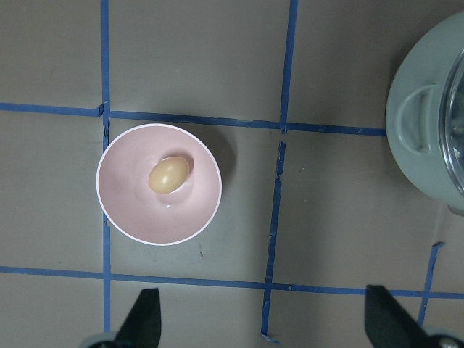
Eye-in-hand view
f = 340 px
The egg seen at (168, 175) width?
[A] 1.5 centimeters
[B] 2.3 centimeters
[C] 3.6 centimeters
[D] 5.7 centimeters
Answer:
D
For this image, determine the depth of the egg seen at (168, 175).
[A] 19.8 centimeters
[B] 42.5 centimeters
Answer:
B
